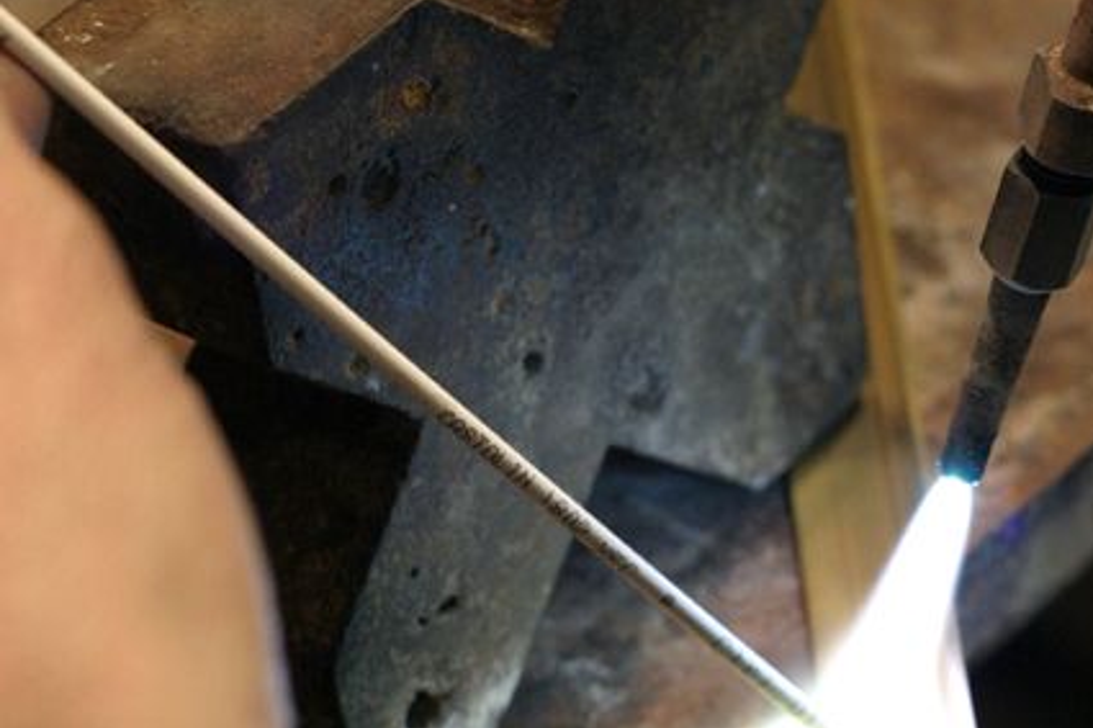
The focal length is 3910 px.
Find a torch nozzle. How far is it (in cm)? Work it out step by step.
Pixel: (991, 379)
Edge pixels: (960, 477), (1019, 291)
Apparent span = sqrt((1019 - 960)^2 + (477 - 291)^2) = 195 px
Real span ≈ 2.6 cm
Distance = focal length * real span / apparent span = 3910 * 2.6 / 195 = 52.1 cm
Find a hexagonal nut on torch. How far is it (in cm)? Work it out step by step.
Pixel: (1040, 225)
Edge pixels: (1019, 289), (1058, 176)
Apparent span = sqrt((1058 - 1019)^2 + (289 - 176)^2) = 120 px
Real span ≈ 1.5 cm
Distance = focal length * real span / apparent span = 3910 * 1.5 / 120 = 48.9 cm
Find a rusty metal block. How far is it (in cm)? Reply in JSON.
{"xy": [515, 145], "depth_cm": 54.6}
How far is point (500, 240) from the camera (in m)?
0.549
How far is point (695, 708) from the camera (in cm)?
59.8
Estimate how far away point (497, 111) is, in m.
0.540
